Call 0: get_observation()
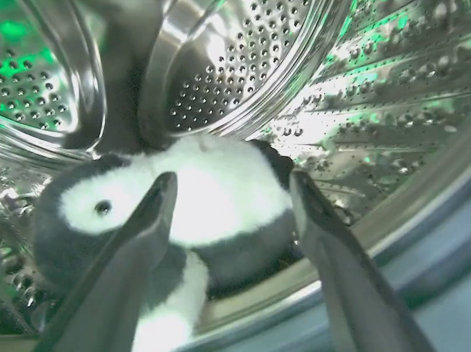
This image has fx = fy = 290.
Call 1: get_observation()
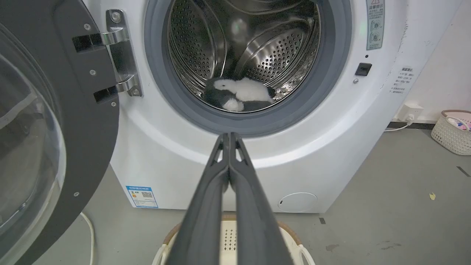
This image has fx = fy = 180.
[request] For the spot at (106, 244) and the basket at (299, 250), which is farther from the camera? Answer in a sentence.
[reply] The spot at (106, 244), it's more distant.
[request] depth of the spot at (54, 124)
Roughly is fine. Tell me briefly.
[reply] Close to 18 centimeters.
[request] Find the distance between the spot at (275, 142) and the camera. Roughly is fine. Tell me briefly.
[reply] 41 centimeters or so.
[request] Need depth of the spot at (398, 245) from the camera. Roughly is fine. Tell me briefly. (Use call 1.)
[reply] Somewhere near 52 centimeters.
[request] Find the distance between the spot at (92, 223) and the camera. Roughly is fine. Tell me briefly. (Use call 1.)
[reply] About 53 centimeters.
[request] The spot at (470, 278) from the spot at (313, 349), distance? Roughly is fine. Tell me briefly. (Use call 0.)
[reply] Around 8 centimeters, point to point.
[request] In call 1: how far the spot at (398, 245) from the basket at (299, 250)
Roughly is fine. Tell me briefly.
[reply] 41 centimeters
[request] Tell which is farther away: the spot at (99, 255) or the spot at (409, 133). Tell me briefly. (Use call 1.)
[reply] Probably the spot at (409, 133).
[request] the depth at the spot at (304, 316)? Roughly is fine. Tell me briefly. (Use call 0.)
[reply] Approximately 15 centimeters.
